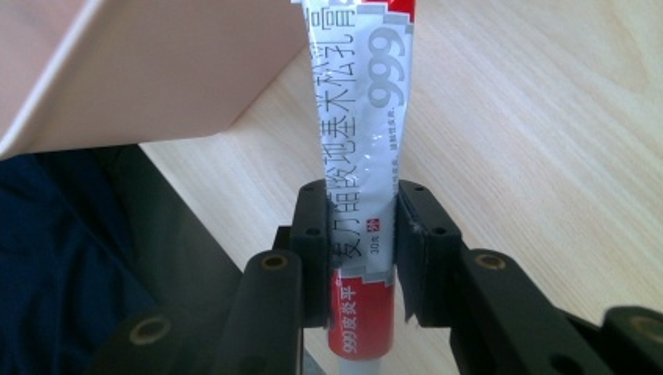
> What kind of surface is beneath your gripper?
A light wood-grain surface
> distance camera the red-and-silver tube seen at x=355, y=149
8.4cm
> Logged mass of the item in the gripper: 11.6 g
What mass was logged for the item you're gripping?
11.6 g
> distance from pixel x=555, y=174 to pixel x=296, y=49?
15.4cm
> What's the as-the-crow-flies distance from pixel x=466, y=350 to the red-and-silver tube seen at x=355, y=149?
5.0cm
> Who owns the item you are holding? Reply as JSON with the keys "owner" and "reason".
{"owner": null, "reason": "The photo can't show who owns it, so I can't tell."}
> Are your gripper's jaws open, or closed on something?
They are closed on an object, holding it between them.
